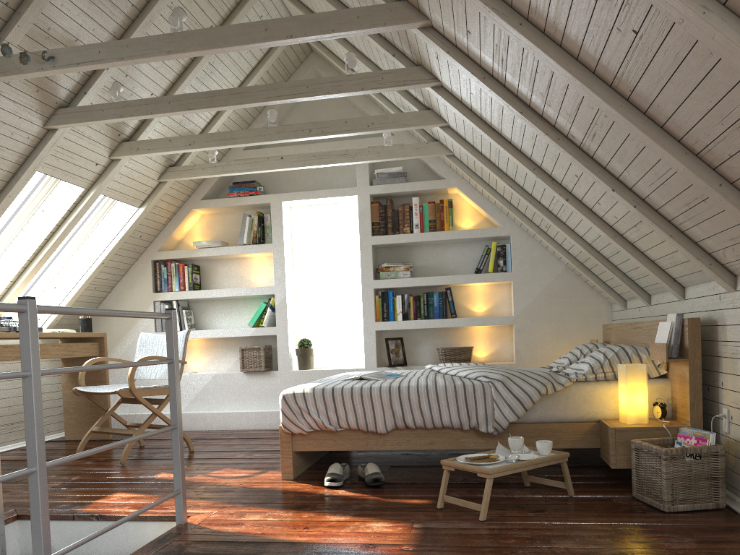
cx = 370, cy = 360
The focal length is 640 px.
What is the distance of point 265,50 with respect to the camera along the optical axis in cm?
439

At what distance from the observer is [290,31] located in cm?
251

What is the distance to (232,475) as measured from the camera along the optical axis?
3289mm

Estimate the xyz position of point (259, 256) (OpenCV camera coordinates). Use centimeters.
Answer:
(-90, -85, 522)

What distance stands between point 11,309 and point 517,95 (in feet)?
6.17

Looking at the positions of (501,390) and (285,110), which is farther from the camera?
(285,110)

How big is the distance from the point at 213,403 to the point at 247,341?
1.90ft

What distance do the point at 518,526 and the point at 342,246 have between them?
347cm

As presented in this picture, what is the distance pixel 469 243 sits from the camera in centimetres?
491

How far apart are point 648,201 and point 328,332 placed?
330 cm

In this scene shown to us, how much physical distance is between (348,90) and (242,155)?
2137mm

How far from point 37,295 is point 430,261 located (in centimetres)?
301

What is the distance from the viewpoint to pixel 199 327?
17.5 ft

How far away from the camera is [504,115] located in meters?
2.73

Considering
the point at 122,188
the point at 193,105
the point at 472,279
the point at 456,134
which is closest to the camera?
the point at 193,105

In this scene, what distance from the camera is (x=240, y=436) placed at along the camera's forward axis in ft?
15.2

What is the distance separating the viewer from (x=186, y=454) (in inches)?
156

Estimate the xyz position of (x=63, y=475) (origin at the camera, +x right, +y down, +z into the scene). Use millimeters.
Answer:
(-1669, 631, 3466)

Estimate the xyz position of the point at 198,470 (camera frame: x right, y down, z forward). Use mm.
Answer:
(-931, 600, 3447)

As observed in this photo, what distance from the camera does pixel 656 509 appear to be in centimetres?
237

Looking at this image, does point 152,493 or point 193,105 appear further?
point 193,105

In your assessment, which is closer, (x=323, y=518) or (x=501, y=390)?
(x=323, y=518)

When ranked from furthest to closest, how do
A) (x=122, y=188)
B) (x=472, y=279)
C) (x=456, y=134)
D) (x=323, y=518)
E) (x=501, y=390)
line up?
(x=472, y=279) → (x=122, y=188) → (x=456, y=134) → (x=501, y=390) → (x=323, y=518)
